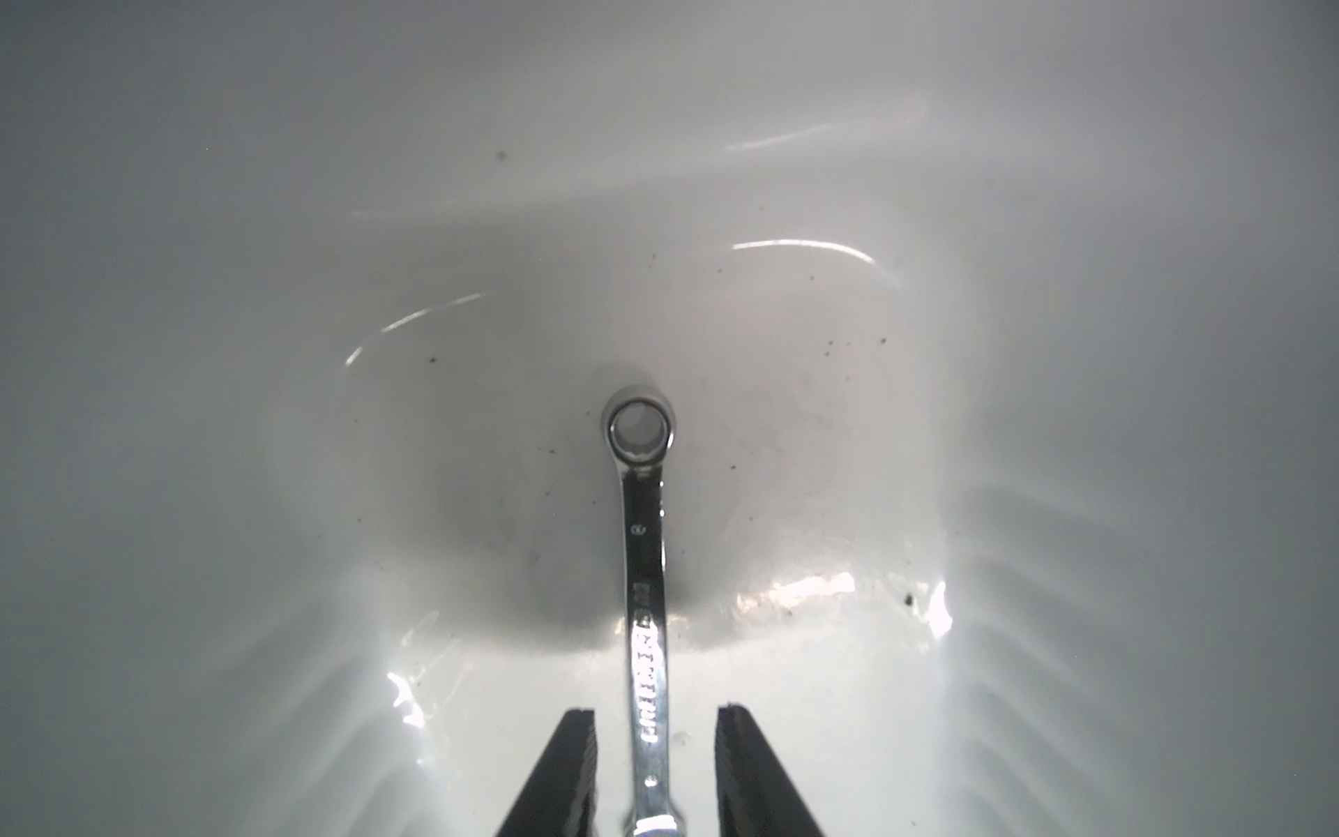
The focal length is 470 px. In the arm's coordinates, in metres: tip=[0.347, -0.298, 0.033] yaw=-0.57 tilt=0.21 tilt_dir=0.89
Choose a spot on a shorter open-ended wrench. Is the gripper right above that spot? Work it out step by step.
Shorter open-ended wrench: at (639, 416)
Going straight down, the gripper lands at: (656, 641)
Gap right in the image: about -0.004 m
Gap up in the image: about 0.052 m
Image right, in the arm's axes = (cos(yaw), sin(yaw)) = (cos(-0.57), sin(-0.57)) = (0.842, -0.540)
Image up, in the arm's axes = (-sin(yaw), cos(yaw)) = (0.540, 0.842)
Move = gap right * image right + gap up * image up = -0.004 * (0.842, -0.540) + 0.052 * (0.540, 0.842) = (0.025, 0.046) m
Target = tip + move = (0.347, -0.298) + (0.025, 0.046) = (0.372, -0.252) m
Distance to move = sqrt(0.025^2 + 0.046^2) = 0.052 m
Lined up (within 0.02 m)? 0.052 >= 0.02, so no
